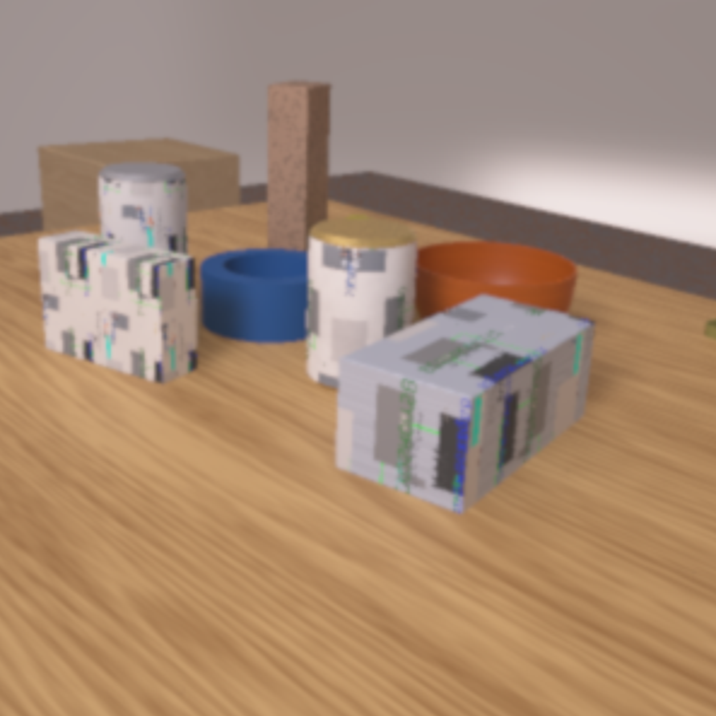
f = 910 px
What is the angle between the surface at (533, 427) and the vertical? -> Roughly 0°.
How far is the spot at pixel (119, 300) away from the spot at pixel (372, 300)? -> Roughly 0.175 m.
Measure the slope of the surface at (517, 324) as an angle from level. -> Roughly 0°.
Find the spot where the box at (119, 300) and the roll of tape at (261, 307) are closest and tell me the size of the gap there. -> Roughly 0.063 m.
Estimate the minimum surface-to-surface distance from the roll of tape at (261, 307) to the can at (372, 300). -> Roughly 0.047 m.
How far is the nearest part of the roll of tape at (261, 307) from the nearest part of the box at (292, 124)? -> Roughly 0.089 m.
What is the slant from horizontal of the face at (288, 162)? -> Roughly 90°.
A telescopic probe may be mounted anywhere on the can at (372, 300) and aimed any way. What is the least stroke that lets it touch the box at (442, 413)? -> Roughly 0.036 m.
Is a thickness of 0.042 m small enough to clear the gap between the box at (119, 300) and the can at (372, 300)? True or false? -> True.
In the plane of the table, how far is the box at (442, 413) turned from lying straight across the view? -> Roughly 53°.
